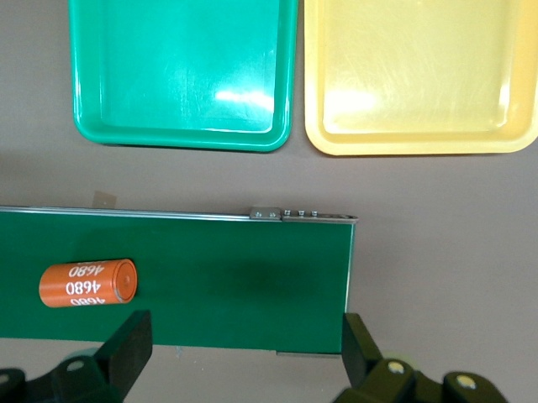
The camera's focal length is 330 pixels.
The camera is separated from the orange cylinder located at x=107, y=281 by 12.5 inches.
The real-world width of the orange cylinder located at x=107, y=281 is close to 1.7 inches.
The Euclidean distance from the orange cylinder located at x=107, y=281 to the green tray located at x=172, y=73 measures 9.7 inches.
